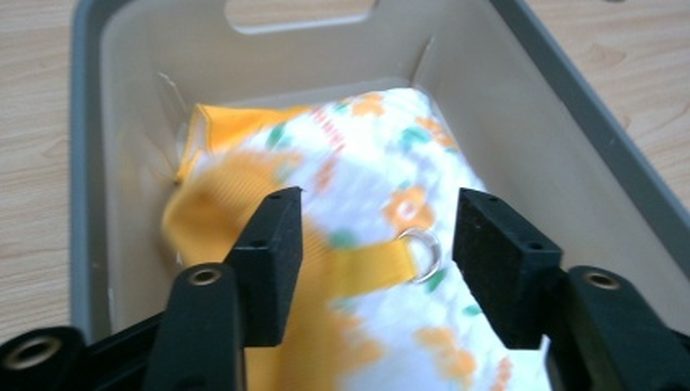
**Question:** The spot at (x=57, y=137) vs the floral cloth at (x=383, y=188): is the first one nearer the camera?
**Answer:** no

